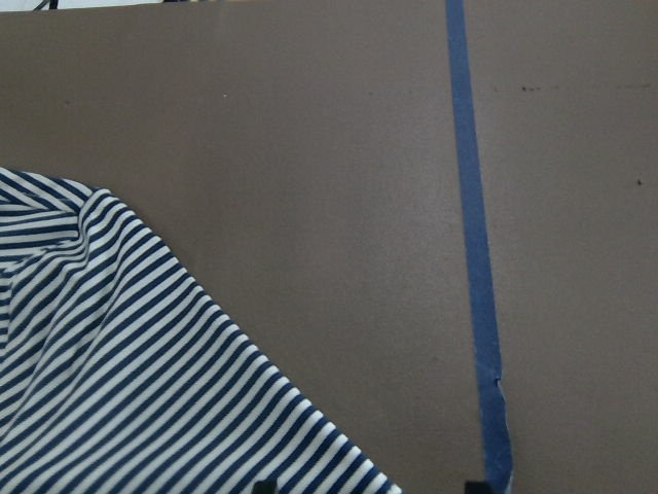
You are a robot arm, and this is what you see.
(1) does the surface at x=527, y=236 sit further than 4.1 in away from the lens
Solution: yes
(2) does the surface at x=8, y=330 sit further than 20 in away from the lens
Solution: no
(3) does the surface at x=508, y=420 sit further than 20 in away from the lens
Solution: no
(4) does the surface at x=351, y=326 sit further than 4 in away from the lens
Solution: yes
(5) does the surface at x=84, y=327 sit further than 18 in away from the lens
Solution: no
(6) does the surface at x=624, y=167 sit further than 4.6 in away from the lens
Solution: yes
